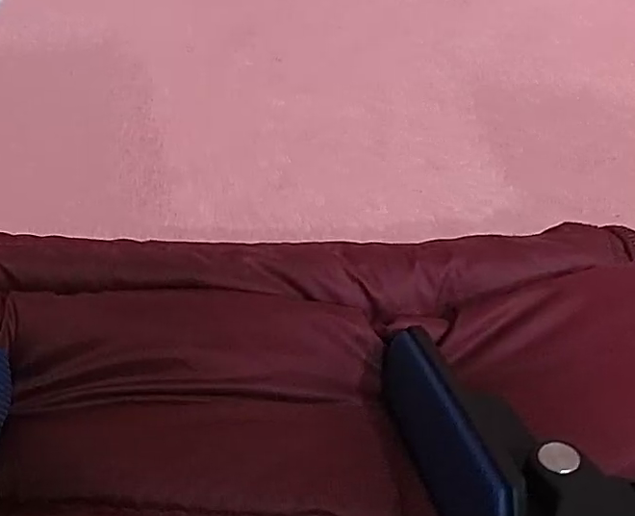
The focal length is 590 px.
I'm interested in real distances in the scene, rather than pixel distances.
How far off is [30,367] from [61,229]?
1.83 inches

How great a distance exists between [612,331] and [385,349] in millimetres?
53

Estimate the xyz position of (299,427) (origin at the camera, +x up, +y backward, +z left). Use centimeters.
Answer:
(-3.2, -11.0, 0.2)

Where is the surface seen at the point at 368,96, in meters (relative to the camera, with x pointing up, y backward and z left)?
(0.050, -0.181, -0.017)

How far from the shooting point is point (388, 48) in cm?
19.2

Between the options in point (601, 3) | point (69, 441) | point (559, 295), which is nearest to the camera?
point (69, 441)

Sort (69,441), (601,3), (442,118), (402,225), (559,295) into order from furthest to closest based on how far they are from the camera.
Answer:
(601,3), (442,118), (402,225), (559,295), (69,441)

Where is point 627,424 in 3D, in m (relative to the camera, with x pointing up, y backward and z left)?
(-0.035, -0.108, -0.066)

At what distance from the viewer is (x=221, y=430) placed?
10.7cm

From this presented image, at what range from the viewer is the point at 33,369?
11.2cm

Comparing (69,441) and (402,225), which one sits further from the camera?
(402,225)

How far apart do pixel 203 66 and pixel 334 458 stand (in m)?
0.129

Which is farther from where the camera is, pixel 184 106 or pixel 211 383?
pixel 184 106

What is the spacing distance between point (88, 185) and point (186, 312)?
57 mm

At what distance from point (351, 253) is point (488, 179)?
0.060m

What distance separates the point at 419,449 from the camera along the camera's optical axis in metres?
0.104

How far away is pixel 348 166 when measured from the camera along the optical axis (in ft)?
0.548

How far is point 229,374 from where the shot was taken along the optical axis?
0.113 m

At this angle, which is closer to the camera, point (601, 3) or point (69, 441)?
point (69, 441)

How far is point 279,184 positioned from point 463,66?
0.266 ft

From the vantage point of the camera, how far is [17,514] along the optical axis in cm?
9.4

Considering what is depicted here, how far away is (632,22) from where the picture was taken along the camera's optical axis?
0.213m

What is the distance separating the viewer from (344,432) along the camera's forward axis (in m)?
0.111
